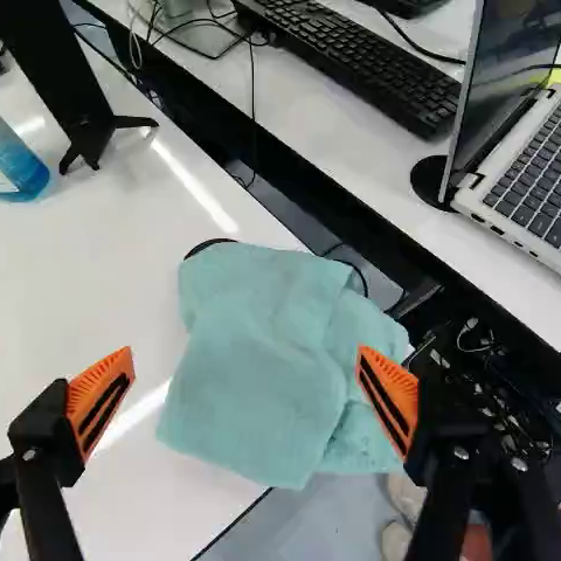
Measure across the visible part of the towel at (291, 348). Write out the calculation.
True span ≈ 20.2 cm
Edges: (272, 486), (305, 254)
Apparent span = √((305 − 272)² + (486 − 254)²) = 234 px
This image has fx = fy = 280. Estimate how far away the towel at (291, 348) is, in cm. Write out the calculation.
Depth = focal length × true span ÷ apparent span = 280 × 20.2 ÷ 234 = 24.2 cm
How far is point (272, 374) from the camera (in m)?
0.231
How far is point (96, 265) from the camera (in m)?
0.326
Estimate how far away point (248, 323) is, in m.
0.251
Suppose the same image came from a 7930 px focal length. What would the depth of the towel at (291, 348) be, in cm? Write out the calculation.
Depth = focal length × true span ÷ apparent span = 7930 × 20.2 ÷ 234 = 684.6 cm
